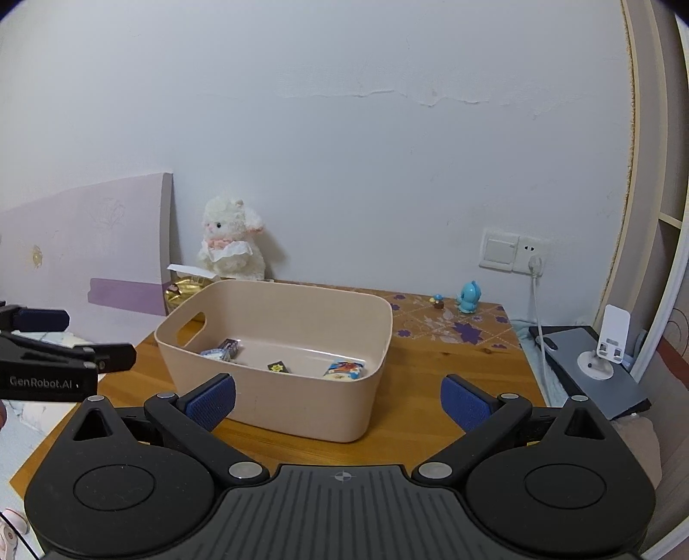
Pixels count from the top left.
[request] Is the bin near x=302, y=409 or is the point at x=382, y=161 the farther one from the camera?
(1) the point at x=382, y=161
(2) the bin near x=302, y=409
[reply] (1)
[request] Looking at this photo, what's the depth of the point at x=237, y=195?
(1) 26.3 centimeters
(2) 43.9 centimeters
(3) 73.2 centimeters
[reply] (3)
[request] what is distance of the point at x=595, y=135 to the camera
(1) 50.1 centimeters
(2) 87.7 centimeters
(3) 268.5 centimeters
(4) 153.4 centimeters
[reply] (1)
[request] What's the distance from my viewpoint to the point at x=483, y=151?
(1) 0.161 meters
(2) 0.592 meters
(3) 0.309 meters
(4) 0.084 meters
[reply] (2)
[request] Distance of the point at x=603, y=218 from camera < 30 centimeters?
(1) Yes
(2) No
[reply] (2)
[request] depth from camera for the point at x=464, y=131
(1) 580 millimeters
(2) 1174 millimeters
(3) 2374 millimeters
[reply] (1)
